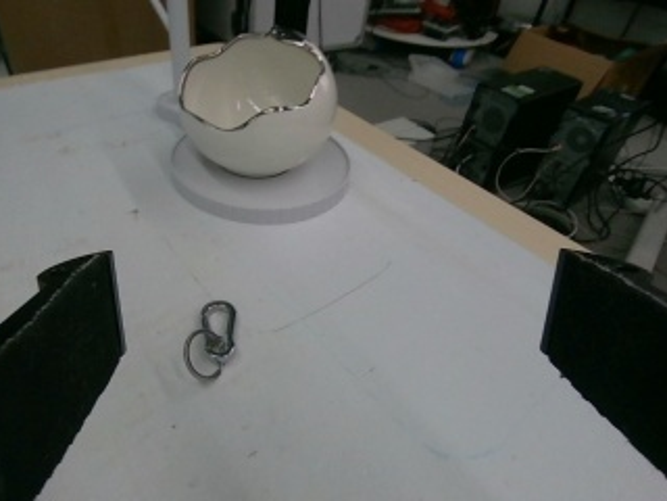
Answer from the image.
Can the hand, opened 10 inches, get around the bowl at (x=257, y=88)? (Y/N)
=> Y
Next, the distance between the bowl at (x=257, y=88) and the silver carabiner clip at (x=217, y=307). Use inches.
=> 8.9 inches
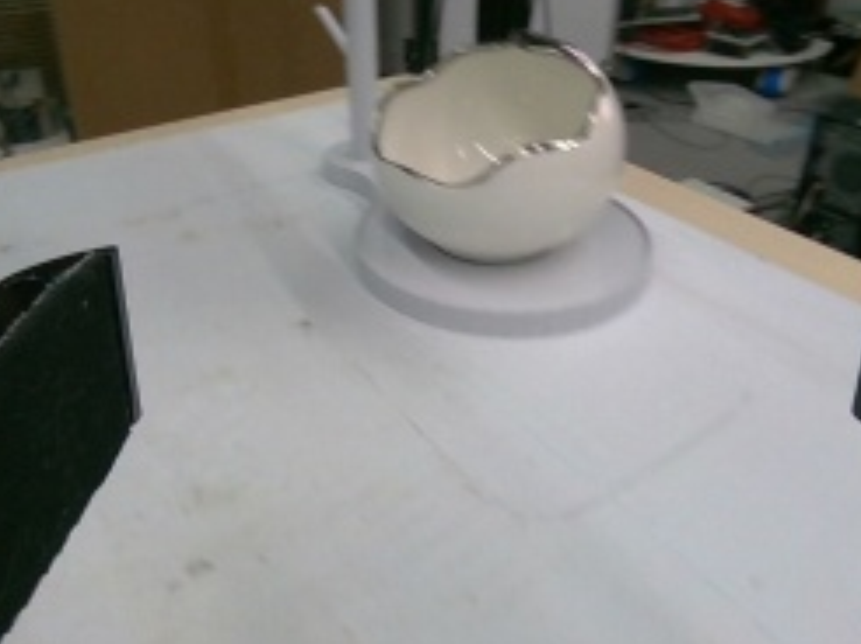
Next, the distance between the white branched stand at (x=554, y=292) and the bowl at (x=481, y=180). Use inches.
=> 2.8 inches
